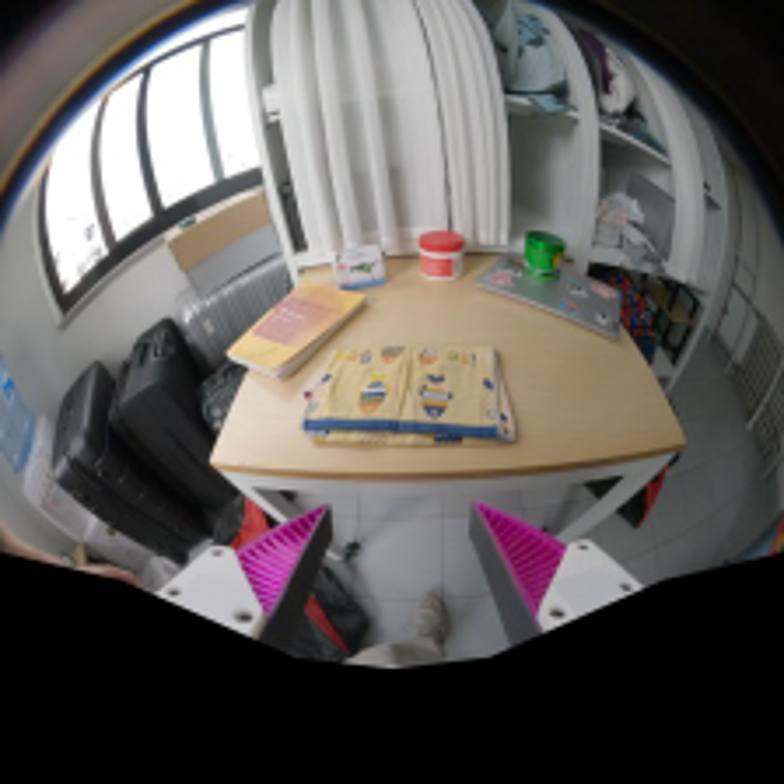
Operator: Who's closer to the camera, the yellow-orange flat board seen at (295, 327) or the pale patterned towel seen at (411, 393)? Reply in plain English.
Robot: The pale patterned towel is in front.
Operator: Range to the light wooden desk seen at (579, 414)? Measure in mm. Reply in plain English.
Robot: Maybe 358 mm.
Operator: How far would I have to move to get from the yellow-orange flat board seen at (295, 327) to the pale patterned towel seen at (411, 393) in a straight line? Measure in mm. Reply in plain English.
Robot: About 257 mm, straight-line.
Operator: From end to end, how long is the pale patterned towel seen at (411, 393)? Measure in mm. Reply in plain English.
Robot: Maybe 276 mm.
